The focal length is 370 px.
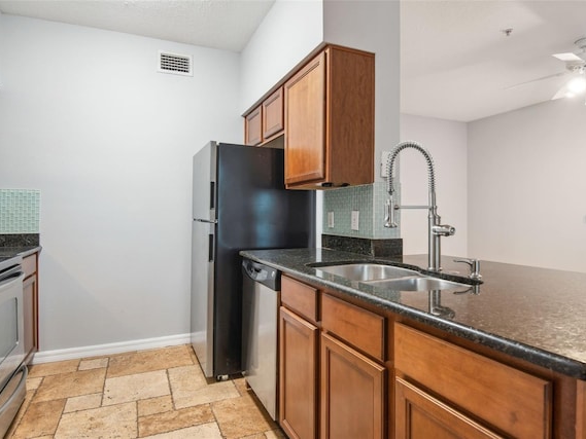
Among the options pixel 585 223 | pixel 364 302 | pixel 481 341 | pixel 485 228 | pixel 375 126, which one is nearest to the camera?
pixel 481 341

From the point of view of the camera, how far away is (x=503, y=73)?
3.74m

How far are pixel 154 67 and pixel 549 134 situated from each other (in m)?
4.68

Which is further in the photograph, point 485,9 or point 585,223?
point 585,223

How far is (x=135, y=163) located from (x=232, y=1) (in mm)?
1477

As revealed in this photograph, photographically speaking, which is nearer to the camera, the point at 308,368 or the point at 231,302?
the point at 308,368

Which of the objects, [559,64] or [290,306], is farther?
[559,64]

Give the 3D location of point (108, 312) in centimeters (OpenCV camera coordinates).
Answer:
(-151, 76, 300)

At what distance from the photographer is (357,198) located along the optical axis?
2.26 meters

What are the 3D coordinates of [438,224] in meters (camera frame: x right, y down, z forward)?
(0.63, 0.02, 1.59)

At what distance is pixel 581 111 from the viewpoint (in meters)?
4.31

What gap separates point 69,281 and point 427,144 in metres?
4.90

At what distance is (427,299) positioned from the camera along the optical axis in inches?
40.3

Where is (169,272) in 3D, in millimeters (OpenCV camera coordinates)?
(-1070, 464, 3174)

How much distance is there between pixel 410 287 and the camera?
5.38ft

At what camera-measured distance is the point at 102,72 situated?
297cm

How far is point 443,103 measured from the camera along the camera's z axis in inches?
189

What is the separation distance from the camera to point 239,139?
11.2 ft

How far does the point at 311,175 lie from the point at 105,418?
1775 millimetres

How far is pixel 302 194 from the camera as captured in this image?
8.63ft

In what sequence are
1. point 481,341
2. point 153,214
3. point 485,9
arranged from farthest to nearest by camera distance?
point 153,214 → point 485,9 → point 481,341

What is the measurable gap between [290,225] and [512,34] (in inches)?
91.5

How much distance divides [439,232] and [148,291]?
2.49 m
